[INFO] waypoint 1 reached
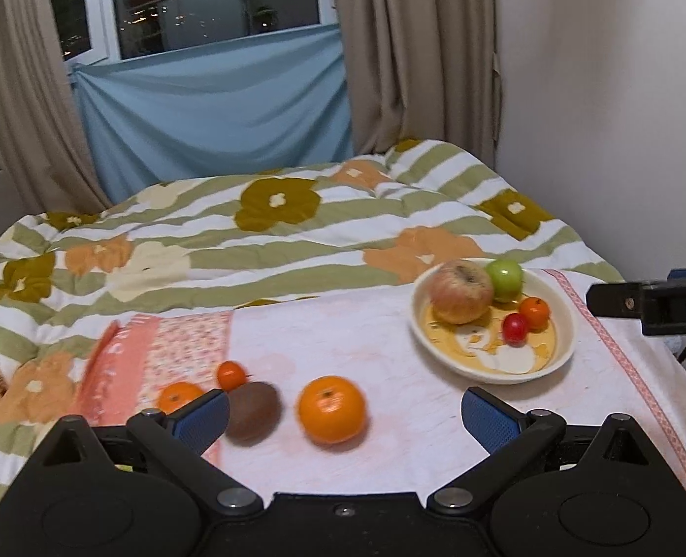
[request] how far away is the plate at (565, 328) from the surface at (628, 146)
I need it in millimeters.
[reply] The estimated distance from the plate at (565, 328) to the surface at (628, 146) is 822mm.
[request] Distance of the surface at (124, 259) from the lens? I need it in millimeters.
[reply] Relative to the camera, the surface at (124, 259) sits at a depth of 914mm.
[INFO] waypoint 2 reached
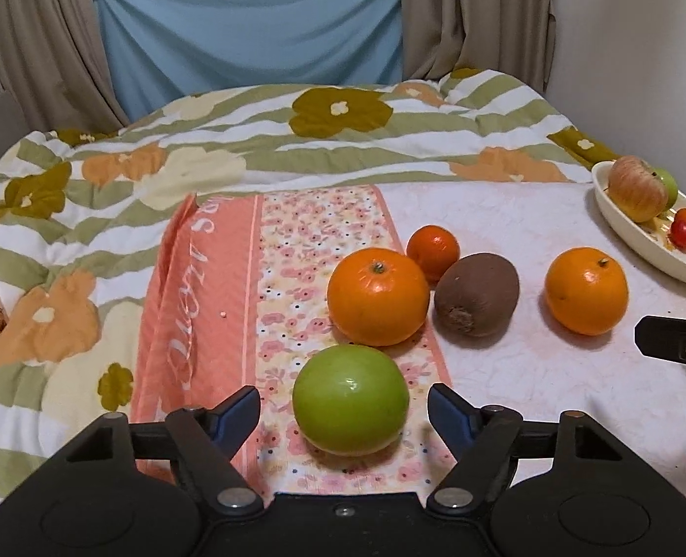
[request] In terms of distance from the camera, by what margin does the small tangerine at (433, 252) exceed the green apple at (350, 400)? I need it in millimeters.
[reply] Along the optical axis, the small tangerine at (433, 252) is offset behind the green apple at (350, 400) by 93mm.
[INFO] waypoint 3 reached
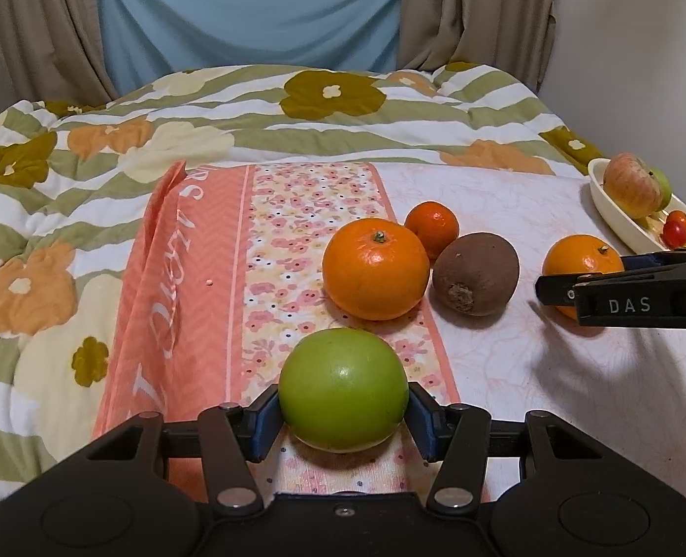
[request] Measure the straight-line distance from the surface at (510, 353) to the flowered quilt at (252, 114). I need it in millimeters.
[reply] Measured in 3D, the distance from the surface at (510, 353) to the flowered quilt at (252, 114) is 829mm.
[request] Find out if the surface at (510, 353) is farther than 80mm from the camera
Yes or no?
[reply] Yes.
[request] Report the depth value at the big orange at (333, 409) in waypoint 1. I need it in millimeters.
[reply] From where the picture was taken, the big orange at (333, 409) in waypoint 1 is about 286mm away.
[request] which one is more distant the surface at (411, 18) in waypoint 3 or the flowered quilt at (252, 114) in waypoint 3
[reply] Measured from the camera, the farther of the surface at (411, 18) in waypoint 3 and the flowered quilt at (252, 114) in waypoint 3 is the surface at (411, 18) in waypoint 3.
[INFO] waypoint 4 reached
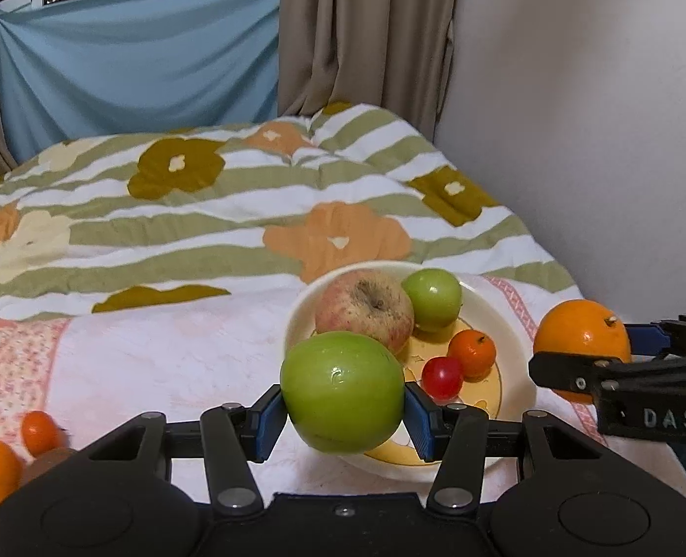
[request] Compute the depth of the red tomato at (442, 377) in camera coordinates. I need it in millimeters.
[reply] Seen from the camera, the red tomato at (442, 377) lies at a depth of 252mm.
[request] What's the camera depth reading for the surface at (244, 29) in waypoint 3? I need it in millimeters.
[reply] Measured from the camera, the surface at (244, 29) in waypoint 3 is 1130mm away.
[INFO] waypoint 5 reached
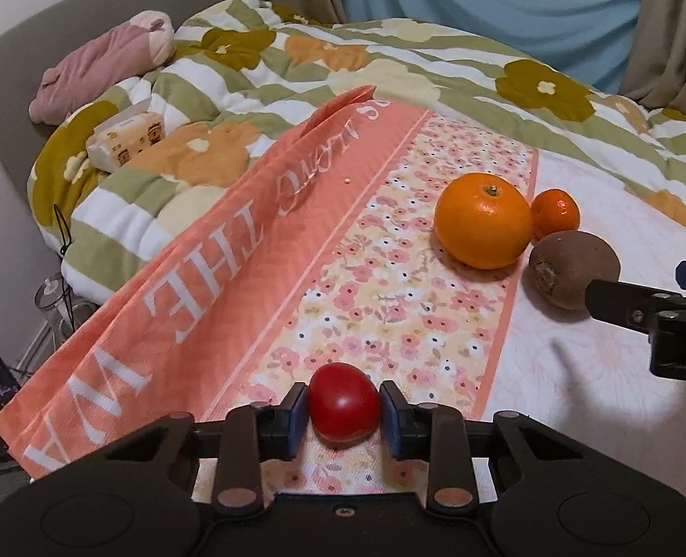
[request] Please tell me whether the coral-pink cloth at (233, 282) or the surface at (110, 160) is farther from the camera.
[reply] Of the coral-pink cloth at (233, 282) and the surface at (110, 160), the more distant from the viewpoint is the surface at (110, 160).
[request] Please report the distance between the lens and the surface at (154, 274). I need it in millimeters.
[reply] The depth at the surface at (154, 274) is 142mm.
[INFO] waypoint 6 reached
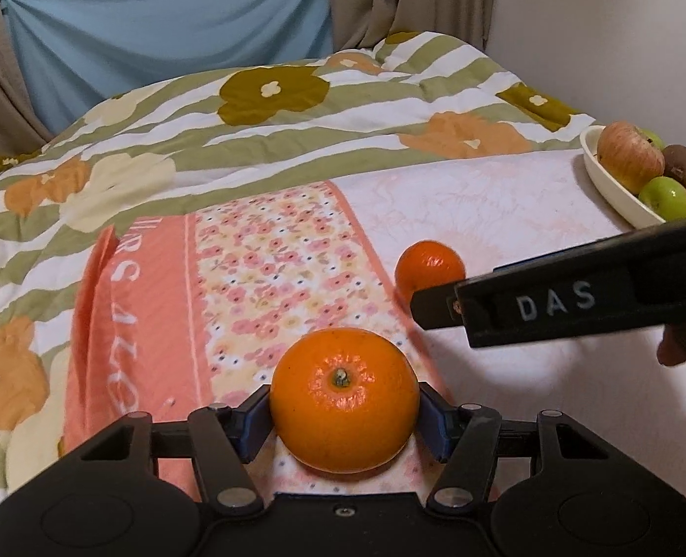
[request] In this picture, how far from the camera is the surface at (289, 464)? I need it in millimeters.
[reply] The depth at the surface at (289, 464) is 143mm.
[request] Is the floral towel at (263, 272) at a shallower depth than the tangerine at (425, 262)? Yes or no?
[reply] No.
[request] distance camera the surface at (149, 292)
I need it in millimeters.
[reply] The distance from the camera to the surface at (149, 292) is 206mm.
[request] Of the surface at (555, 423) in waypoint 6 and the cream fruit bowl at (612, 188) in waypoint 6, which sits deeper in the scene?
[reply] Of the surface at (555, 423) in waypoint 6 and the cream fruit bowl at (612, 188) in waypoint 6, the more distant from the viewpoint is the cream fruit bowl at (612, 188) in waypoint 6.
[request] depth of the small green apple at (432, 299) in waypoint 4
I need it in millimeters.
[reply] Looking through the camera, the small green apple at (432, 299) in waypoint 4 is about 286mm away.
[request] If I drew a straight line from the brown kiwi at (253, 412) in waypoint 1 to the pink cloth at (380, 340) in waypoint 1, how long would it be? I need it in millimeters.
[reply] The distance from the brown kiwi at (253, 412) in waypoint 1 to the pink cloth at (380, 340) in waypoint 1 is 165mm.
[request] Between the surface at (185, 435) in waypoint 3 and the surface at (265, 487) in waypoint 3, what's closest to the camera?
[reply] Comparing how far the surface at (185, 435) in waypoint 3 and the surface at (265, 487) in waypoint 3 are from the camera, the nearer is the surface at (185, 435) in waypoint 3.
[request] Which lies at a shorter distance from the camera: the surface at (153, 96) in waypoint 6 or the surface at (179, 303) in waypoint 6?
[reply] Between the surface at (153, 96) in waypoint 6 and the surface at (179, 303) in waypoint 6, the one closer to the camera is the surface at (179, 303) in waypoint 6.
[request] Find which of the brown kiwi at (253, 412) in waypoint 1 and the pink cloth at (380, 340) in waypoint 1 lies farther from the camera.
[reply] Checking the brown kiwi at (253, 412) in waypoint 1 against the pink cloth at (380, 340) in waypoint 1, the farther from the camera turns out to be the pink cloth.
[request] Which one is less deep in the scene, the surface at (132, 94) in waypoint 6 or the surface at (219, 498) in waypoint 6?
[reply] The surface at (132, 94) in waypoint 6 and the surface at (219, 498) in waypoint 6 differ in depth, and the closer of them is the surface at (219, 498) in waypoint 6.
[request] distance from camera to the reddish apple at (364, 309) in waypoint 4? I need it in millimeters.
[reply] The estimated depth of the reddish apple at (364, 309) in waypoint 4 from the camera is 243mm.
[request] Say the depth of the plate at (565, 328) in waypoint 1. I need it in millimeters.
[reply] The depth of the plate at (565, 328) in waypoint 1 is 364mm.
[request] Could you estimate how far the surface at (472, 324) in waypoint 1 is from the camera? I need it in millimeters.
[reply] The surface at (472, 324) in waypoint 1 is at a depth of 406mm.
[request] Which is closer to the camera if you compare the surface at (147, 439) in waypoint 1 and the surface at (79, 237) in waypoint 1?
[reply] Weighing the surface at (147, 439) in waypoint 1 against the surface at (79, 237) in waypoint 1 for camera distance, the nearer is the surface at (147, 439) in waypoint 1.
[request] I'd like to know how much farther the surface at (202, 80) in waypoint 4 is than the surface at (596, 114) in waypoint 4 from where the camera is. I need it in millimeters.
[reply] The extra depth of the surface at (202, 80) in waypoint 4 over the surface at (596, 114) in waypoint 4 is 473mm.
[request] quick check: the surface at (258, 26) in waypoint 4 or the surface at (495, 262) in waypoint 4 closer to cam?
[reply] Checking the surface at (258, 26) in waypoint 4 against the surface at (495, 262) in waypoint 4, the one with less depth is the surface at (495, 262) in waypoint 4.
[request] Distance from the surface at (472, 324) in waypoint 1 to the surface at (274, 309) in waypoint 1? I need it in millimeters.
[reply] The Euclidean distance from the surface at (274, 309) in waypoint 1 to the surface at (472, 324) in waypoint 1 measures 244mm.
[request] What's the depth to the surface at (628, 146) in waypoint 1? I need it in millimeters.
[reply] The surface at (628, 146) in waypoint 1 sits 766mm from the camera.
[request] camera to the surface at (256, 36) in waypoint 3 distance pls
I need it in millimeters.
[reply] Relative to the camera, the surface at (256, 36) in waypoint 3 sits at a depth of 1162mm.
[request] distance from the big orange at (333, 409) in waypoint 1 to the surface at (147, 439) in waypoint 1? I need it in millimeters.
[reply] The surface at (147, 439) in waypoint 1 lies at a distance from the big orange at (333, 409) in waypoint 1 of about 223mm.
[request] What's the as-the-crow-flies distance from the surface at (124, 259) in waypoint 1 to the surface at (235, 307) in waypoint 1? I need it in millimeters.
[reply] Measured point to point, the surface at (124, 259) in waypoint 1 and the surface at (235, 307) in waypoint 1 are 431mm apart.
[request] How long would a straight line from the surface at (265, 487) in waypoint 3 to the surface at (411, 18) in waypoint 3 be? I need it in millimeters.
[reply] The straight-line distance between the surface at (265, 487) in waypoint 3 and the surface at (411, 18) in waypoint 3 is 1413mm.
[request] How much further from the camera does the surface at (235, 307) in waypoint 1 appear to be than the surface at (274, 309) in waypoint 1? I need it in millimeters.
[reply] Along the optical axis, the surface at (235, 307) in waypoint 1 is offset behind the surface at (274, 309) in waypoint 1 by 310mm.
